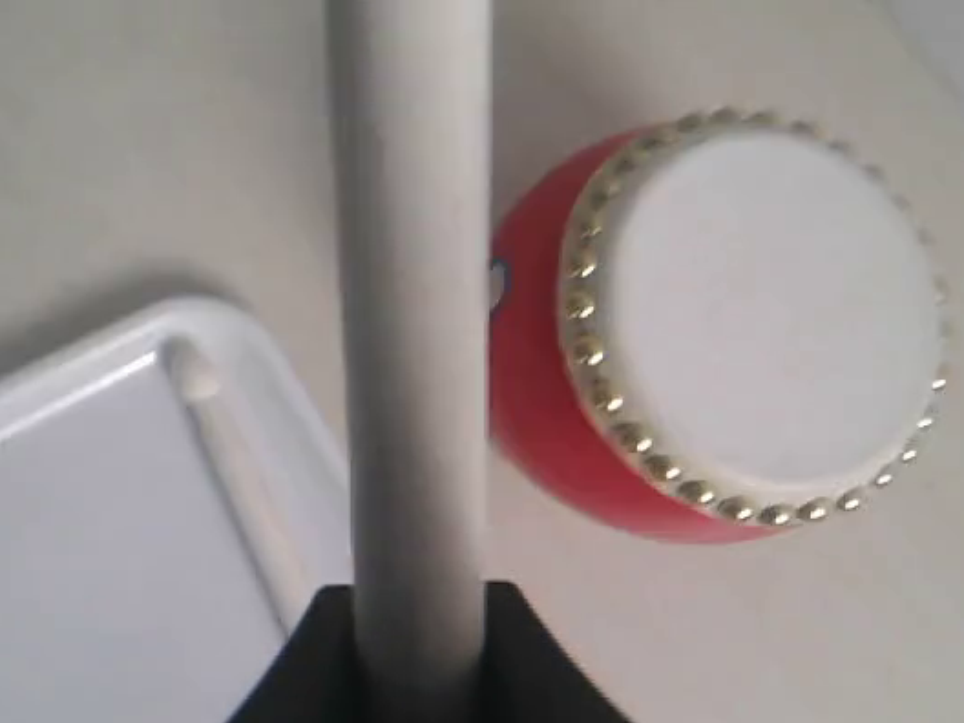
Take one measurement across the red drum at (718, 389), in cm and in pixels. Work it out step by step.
True span ≈ 12.5 cm
Endpoints: (718, 112), (718, 541)
Span in pixels = 541 - 112 = 429 px
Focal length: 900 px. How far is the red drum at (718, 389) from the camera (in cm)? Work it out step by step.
Depth = focal length * true span / span in pixels = 900 * 12.5 / 429 = 26.2 cm
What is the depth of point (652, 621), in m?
0.348
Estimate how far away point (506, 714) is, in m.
0.086
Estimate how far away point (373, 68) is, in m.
0.072
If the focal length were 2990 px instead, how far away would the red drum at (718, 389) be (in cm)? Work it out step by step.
Depth = focal length * true span / span in pixels = 2990 * 12.5 / 429 = 87.1 cm
